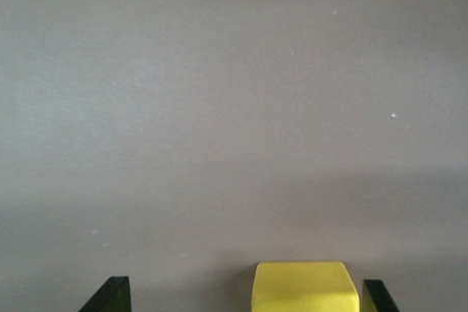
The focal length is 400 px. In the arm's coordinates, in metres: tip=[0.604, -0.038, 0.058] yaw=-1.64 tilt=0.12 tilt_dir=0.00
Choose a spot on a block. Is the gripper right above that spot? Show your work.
Block: pixel (306, 302)
Where the gripper would land: (257, 250)
Gap right in the image ≈ 0.025 m
Gap up in the image ≈ -0.012 m
Image right, in the arm's axes = (cos(yaw), sin(yaw)) = (cos(-1.64), sin(-1.64)) = (-0.069, -0.998)
Image up, in the arm's axes = (-sin(yaw), cos(yaw)) = (0.998, -0.069)
Move = gap right × image right + gap up × image up = 0.025 × (-0.069, -0.998) + (-0.012) × (0.998, -0.069) = (-0.014, -0.024) m
Goal = tip + move = (0.604, -0.038) + (-0.014, -0.024) = (0.590, -0.062) m
Length of the move = √((-0.014)² + (-0.024)²) = 0.028 m
Lined up (within 0.02 m)? 0.028 ≥ 0.02, so no
